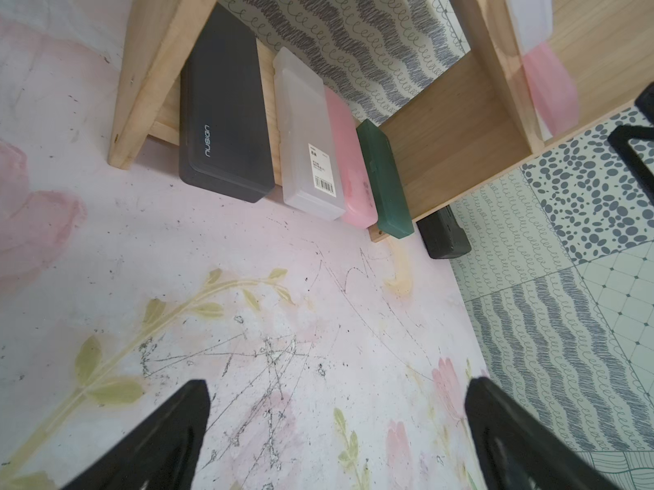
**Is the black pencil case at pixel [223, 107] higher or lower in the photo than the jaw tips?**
higher

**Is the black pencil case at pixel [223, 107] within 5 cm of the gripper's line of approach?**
no

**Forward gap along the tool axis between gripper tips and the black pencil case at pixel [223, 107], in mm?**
185

